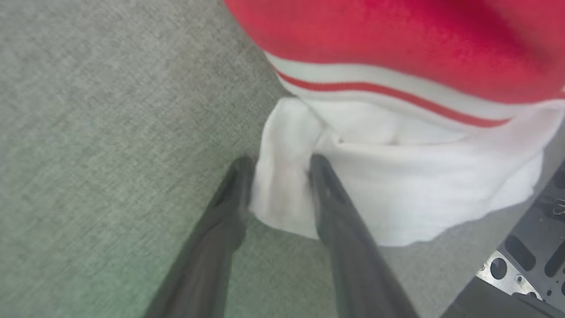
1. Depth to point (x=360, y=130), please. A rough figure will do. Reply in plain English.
Roughly 4 inches from the viewpoint.
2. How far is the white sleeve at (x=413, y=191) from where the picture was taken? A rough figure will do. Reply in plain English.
Approximately 4 inches.
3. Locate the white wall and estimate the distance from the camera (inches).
I can't find the white wall in this picture.
